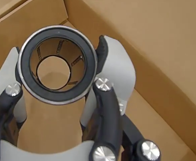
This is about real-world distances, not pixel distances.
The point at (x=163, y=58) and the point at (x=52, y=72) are 6 in apart.
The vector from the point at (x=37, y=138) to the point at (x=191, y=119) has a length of 7 in.
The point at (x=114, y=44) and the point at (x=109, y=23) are 4 in apart.
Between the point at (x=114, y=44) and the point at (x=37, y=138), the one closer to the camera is the point at (x=114, y=44).
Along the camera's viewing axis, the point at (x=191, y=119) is 8 in out.
